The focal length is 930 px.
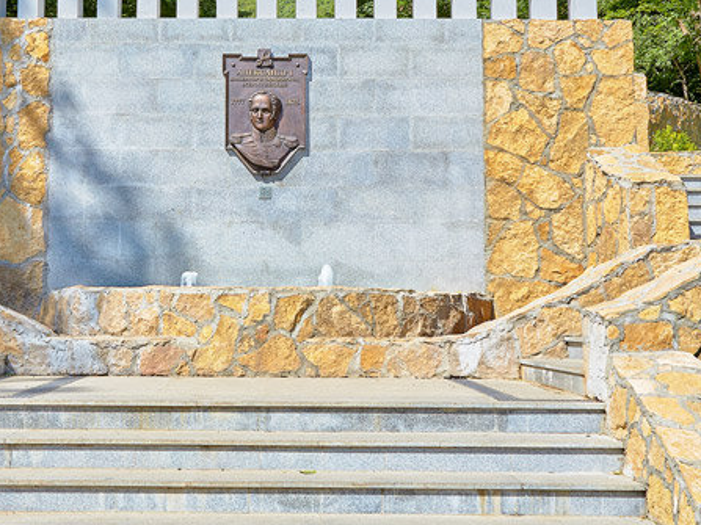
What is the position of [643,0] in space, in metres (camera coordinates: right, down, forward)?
(5.60, -5.06, 18.30)

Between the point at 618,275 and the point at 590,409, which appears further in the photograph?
the point at 618,275

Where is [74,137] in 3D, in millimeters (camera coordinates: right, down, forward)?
(-2858, -1295, 9382)

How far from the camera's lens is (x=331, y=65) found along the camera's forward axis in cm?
946

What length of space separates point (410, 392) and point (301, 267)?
3.59 m

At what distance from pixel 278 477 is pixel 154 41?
19.6ft

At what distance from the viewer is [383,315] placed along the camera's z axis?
732 centimetres

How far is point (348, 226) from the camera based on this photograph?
31.1 ft

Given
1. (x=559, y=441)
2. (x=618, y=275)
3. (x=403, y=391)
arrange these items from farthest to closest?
(x=618, y=275), (x=403, y=391), (x=559, y=441)

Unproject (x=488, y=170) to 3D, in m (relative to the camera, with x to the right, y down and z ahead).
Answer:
(1.39, -0.96, 9.71)

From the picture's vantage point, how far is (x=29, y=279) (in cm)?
933

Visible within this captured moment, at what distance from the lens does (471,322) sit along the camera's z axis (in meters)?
7.87

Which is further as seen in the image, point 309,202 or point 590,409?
point 309,202

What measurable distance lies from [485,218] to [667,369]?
464 centimetres

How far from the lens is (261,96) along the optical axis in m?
9.30

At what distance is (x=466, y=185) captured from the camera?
9671mm

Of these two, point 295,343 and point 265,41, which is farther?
point 265,41

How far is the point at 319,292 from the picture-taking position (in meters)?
7.23

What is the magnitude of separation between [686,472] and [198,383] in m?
3.31

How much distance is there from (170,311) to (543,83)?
4.89 meters

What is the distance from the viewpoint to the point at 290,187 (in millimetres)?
9415

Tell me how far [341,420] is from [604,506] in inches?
56.7

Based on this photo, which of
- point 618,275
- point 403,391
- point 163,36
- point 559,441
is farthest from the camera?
point 163,36
